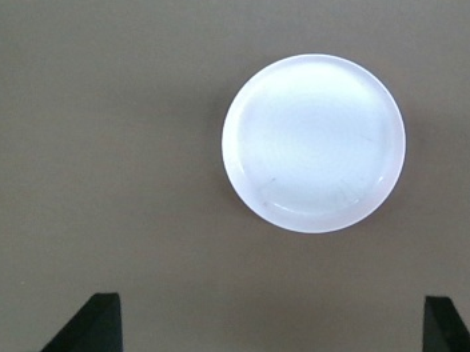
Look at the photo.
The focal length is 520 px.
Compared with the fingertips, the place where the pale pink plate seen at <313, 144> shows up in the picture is higher.
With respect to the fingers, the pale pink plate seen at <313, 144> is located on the right.
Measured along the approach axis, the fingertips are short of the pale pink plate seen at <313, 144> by 0.367 metres.
